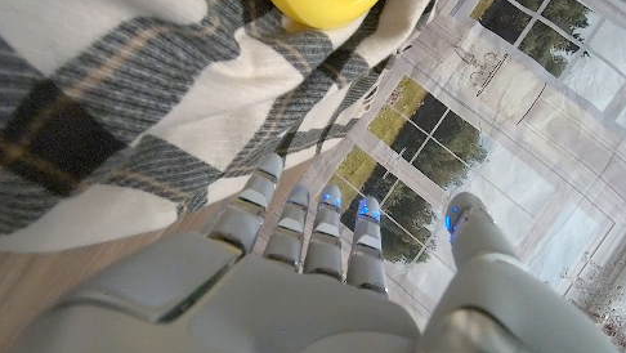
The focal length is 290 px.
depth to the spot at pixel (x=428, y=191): 61.5cm
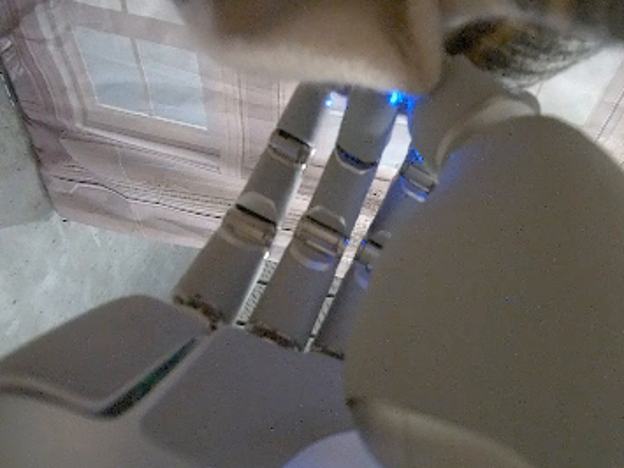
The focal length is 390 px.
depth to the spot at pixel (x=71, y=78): 66.0cm
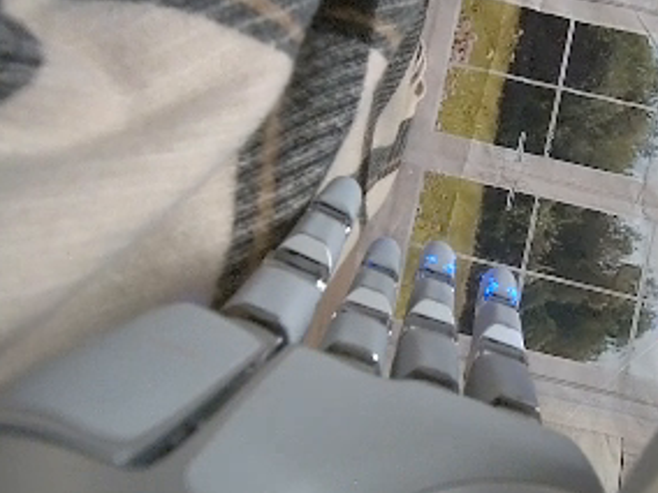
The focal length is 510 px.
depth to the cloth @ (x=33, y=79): 10.8cm
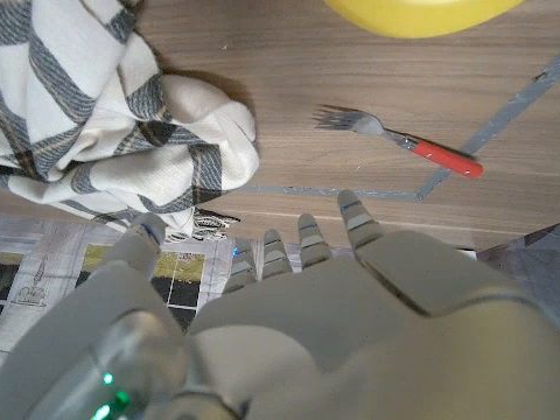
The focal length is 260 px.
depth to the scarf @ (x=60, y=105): 20.7cm
